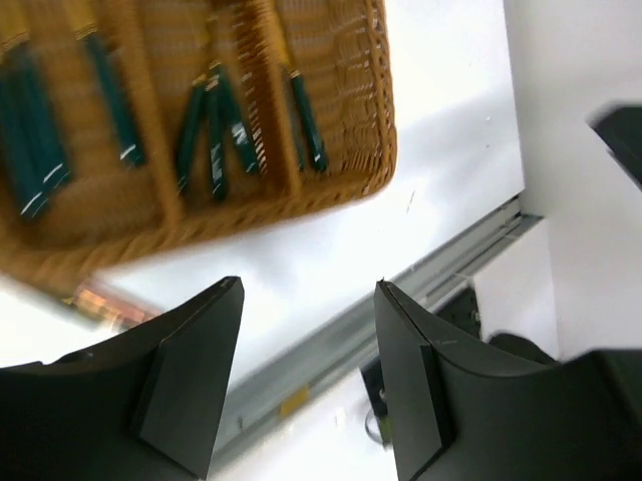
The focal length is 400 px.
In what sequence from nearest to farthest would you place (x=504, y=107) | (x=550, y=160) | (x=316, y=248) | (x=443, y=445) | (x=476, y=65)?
(x=443, y=445) → (x=316, y=248) → (x=476, y=65) → (x=504, y=107) → (x=550, y=160)

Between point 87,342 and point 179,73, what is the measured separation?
203 mm

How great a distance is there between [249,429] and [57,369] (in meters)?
0.351

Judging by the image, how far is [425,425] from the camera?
7.7cm

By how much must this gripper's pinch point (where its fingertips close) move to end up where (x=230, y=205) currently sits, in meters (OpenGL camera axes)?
(-0.061, 0.045, -0.142)

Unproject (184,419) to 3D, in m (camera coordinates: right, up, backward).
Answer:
(-0.032, -0.041, -0.091)

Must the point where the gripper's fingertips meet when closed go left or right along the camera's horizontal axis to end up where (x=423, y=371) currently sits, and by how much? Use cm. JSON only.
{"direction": "right", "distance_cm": 2.6}

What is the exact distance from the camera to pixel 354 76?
0.337 meters

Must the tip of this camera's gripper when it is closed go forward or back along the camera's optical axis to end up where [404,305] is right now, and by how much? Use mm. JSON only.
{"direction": "back", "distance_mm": 36}

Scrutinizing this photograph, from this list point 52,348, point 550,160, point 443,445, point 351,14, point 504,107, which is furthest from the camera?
point 550,160

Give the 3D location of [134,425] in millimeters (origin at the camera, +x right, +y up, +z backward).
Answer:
(-32, -31, -68)

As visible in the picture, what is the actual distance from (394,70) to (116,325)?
13.69 inches

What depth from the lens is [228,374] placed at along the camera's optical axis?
13.4 cm

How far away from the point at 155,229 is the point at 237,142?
0.100m

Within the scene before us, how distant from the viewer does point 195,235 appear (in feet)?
0.829

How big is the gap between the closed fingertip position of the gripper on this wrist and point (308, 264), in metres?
0.228

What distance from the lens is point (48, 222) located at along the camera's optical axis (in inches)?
9.70

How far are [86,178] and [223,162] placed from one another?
0.303 ft

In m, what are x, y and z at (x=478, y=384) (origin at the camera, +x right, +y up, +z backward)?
(0.021, -0.018, -0.051)

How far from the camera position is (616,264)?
1.806 feet

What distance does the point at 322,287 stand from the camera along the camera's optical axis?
1.281 feet

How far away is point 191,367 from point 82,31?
253mm

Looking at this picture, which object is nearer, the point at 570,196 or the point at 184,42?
the point at 184,42

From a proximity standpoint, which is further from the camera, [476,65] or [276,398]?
[476,65]

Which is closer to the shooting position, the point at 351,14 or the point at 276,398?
the point at 351,14

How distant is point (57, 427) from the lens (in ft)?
0.174

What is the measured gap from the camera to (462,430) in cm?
6.0
